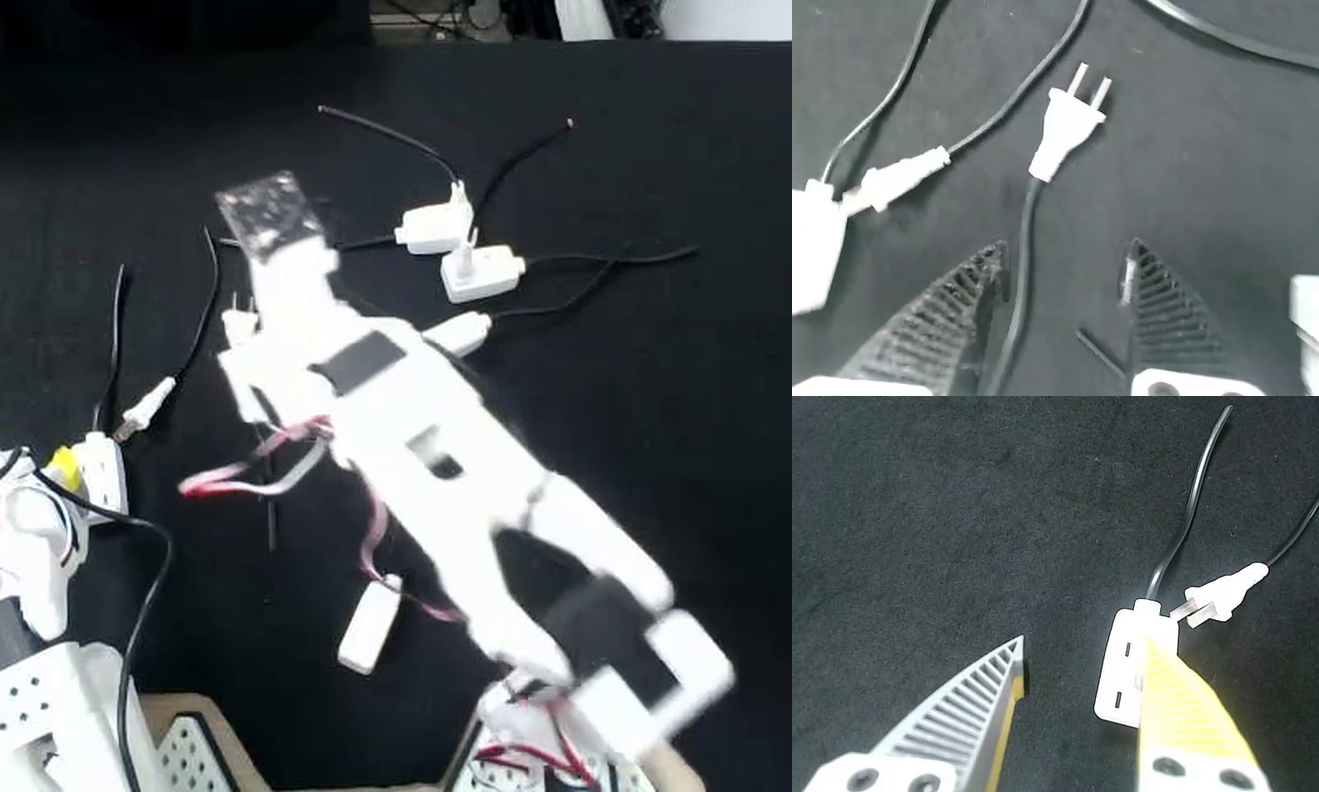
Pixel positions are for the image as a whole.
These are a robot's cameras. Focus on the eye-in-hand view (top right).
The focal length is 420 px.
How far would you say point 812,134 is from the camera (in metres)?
0.203

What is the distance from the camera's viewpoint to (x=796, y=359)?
19.4 cm

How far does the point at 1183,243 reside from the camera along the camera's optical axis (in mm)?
184

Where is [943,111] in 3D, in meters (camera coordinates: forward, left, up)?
(0.198, 0.053, 0.041)

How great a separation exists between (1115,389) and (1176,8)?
17.0 centimetres

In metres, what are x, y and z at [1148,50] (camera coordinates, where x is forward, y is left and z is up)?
(0.193, -0.042, 0.066)

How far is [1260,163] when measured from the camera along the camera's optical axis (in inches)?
7.23

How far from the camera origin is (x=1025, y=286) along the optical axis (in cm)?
18.8

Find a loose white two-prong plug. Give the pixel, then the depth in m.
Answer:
(1066, 125), 0.191 m

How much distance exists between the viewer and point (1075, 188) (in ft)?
0.623

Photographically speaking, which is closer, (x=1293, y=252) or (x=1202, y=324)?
(x=1202, y=324)

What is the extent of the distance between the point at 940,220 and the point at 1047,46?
9.5 centimetres

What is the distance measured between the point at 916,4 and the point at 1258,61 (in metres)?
0.162

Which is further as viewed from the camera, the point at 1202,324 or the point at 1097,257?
the point at 1097,257

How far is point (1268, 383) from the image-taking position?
176mm

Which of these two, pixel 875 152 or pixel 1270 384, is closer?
pixel 1270 384

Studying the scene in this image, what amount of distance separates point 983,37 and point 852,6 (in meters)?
0.070

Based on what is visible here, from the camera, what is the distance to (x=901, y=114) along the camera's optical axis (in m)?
0.200
